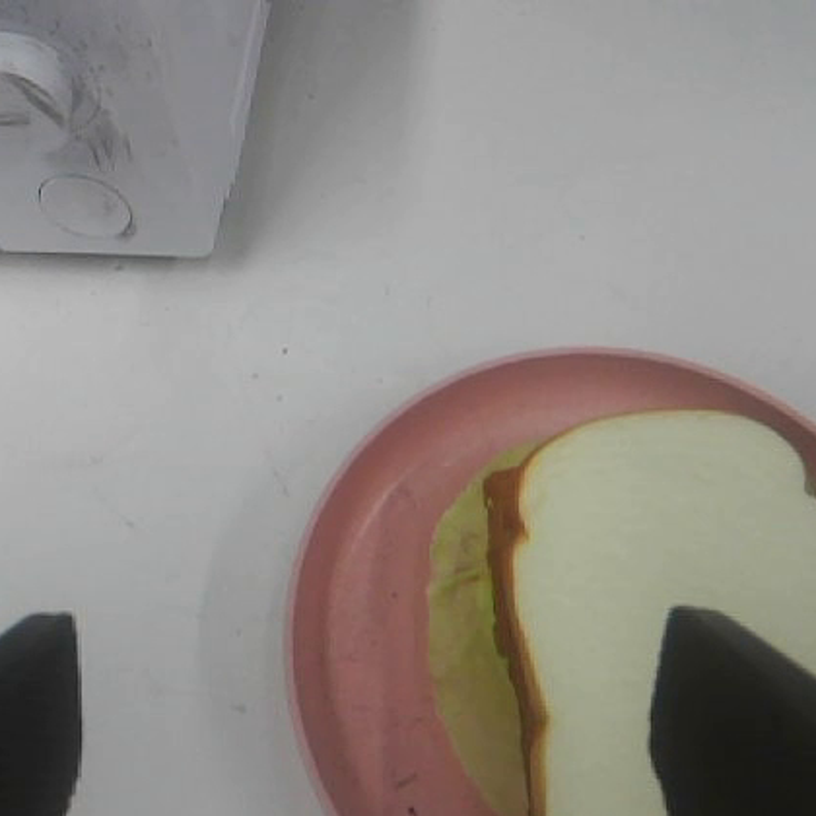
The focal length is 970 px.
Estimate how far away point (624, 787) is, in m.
0.265
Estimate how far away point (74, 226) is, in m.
0.391
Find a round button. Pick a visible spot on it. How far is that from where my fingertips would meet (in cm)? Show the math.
Where the fingertips would meet: at (368, 681), depth ≈ 12.0 cm
Round button: at (76, 203), depth ≈ 37.9 cm
Forward = object depth - fingertip depth = 37.9 - 12.0 = 25.9 cm
Right of the fingertips ≈ -11.3 cm
Down from the fingertips ≈ -11.9 cm
Distance = √(forward² + right² + down²) = √(25.9² + (-11.3)² + (-11.9)²) = 30.7 cm
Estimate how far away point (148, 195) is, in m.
0.371
